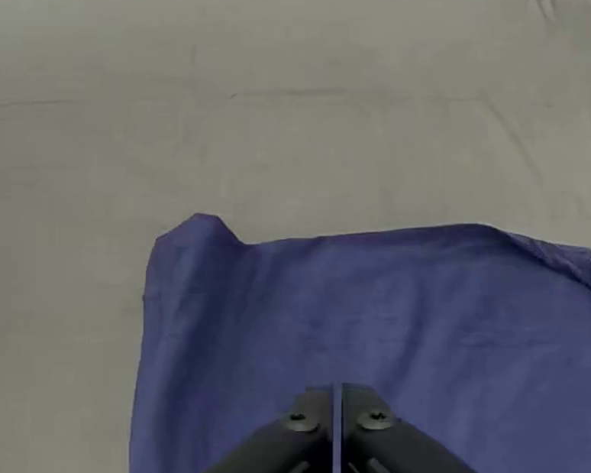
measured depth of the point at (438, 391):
24.3 cm
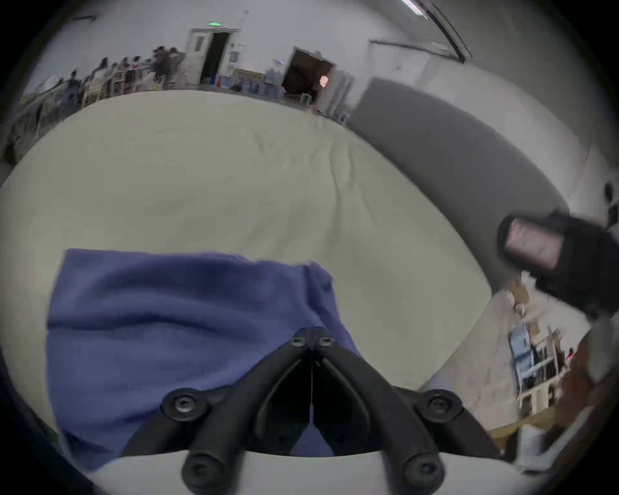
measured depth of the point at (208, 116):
46.1 cm
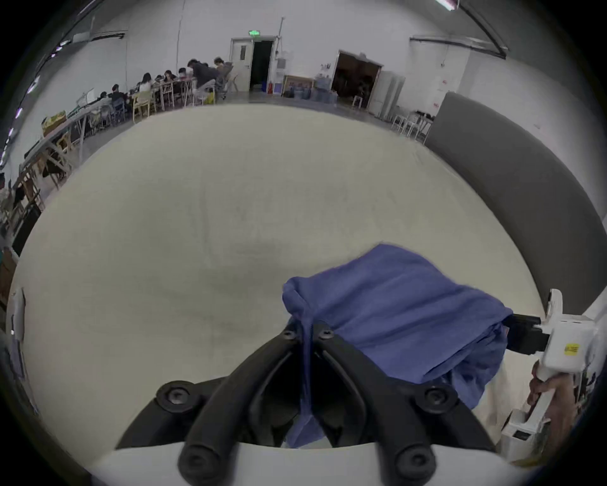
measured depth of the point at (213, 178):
29.7 cm
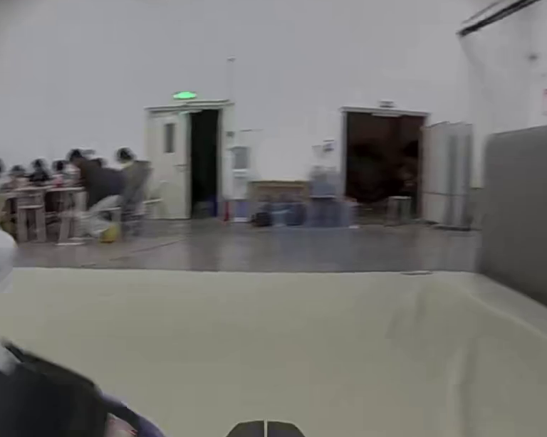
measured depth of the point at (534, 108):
670.7 cm
